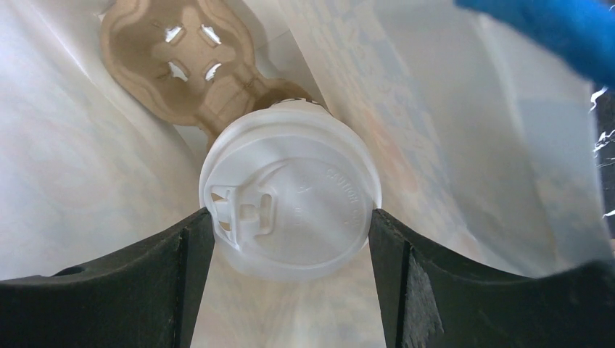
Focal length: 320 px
At what distance from the camera does point (377, 202) appear?
(A) 30.3 cm
(B) 6.8 cm
(C) 64.0 cm
(D) 14.3 cm
Answer: (D) 14.3 cm
Need depth of point (450, 266) from the camera.
(A) 3.9 cm
(B) 7.7 cm
(C) 15.5 cm
(D) 1.9 cm
Answer: (B) 7.7 cm
Point (294, 144) closer than point (205, 320)?
(A) No
(B) Yes
Answer: (B) Yes
Point (343, 173) vs point (26, 290): is the first one farther from the camera?
(A) No
(B) Yes
Answer: (B) Yes
Next, the distance between point (294, 144) and point (450, 266).
(A) 13.6 cm
(B) 7.4 cm
(C) 46.4 cm
(D) 25.1 cm
Answer: (B) 7.4 cm
Estimate the real-world distance between point (26, 290) and point (205, 320).
(A) 9.0 cm
(B) 78.6 cm
(C) 38.2 cm
(D) 18.6 cm
Answer: (C) 38.2 cm
Depth of point (342, 154) from the viewer?
(A) 13.1 cm
(B) 27.6 cm
Answer: (A) 13.1 cm
How far is point (343, 173) located from point (342, 154), in cm?
Answer: 0.9 cm
